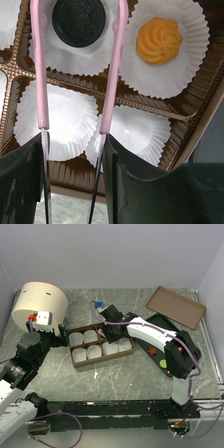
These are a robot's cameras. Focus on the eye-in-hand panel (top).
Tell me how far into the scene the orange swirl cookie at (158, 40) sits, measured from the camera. About 17.7 cm from the camera.
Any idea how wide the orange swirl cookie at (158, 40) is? Maybe 4.0 cm.
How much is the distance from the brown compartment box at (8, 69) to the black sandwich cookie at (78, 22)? 7.3 cm or so.
